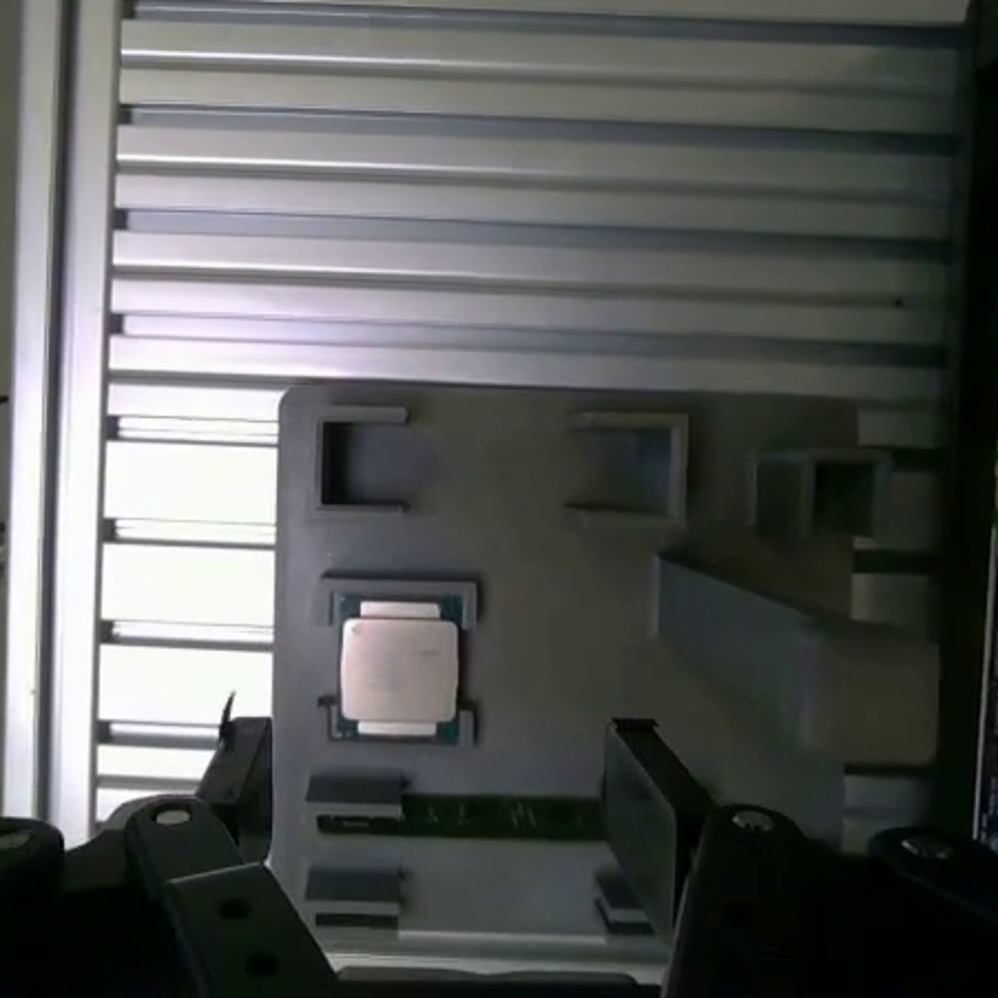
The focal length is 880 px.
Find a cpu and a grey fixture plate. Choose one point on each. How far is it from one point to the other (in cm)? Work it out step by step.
Cpu: at (397, 669), depth ≈ 31.6 cm
Grey fixture plate: at (549, 598), depth ≈ 33.0 cm
Difference across the image ≈ 6.3 cm
Depth difference = 33.0 − 31.6 = 1.4 cm
Distance = √(difference across the image² + depth difference²) = √(6.3² + 1.4²) = 6.5 cm
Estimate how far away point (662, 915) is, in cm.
11.4
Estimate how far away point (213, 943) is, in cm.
8.0
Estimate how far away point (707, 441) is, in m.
0.328
